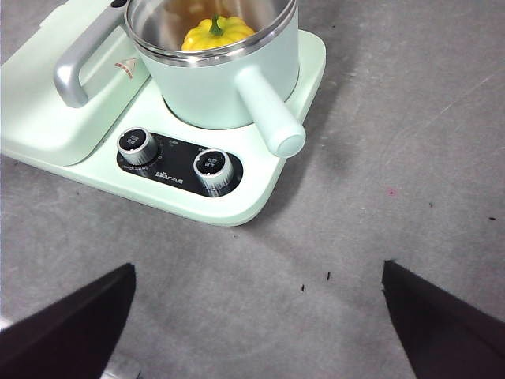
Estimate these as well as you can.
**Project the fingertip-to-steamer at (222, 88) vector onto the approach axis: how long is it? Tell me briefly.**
21.7 centimeters or so.

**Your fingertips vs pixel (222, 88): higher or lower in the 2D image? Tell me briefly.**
The fingertips are lower in the 2D image.

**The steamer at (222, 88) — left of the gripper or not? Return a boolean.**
True

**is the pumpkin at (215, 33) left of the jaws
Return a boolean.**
True

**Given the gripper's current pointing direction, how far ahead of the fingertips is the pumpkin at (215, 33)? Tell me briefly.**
Looks like 28.7 centimeters.

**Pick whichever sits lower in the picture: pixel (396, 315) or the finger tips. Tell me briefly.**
In the picture, pixel (396, 315) appears lower than the finger tips.

